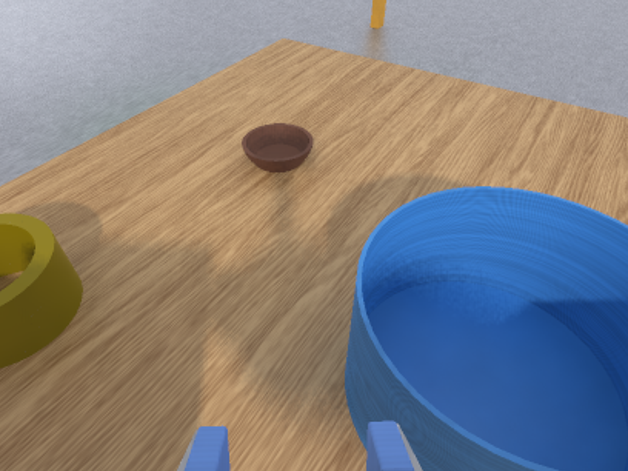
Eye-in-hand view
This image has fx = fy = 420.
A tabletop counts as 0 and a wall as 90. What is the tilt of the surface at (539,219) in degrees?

~90 deg.

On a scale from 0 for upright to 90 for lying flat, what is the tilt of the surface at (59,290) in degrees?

~0 deg.

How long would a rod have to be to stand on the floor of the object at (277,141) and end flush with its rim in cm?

~1.7 cm.

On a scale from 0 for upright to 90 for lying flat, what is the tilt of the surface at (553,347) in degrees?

~90 deg.

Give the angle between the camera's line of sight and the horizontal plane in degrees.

~43 deg.

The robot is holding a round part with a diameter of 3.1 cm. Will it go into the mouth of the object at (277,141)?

Yes.

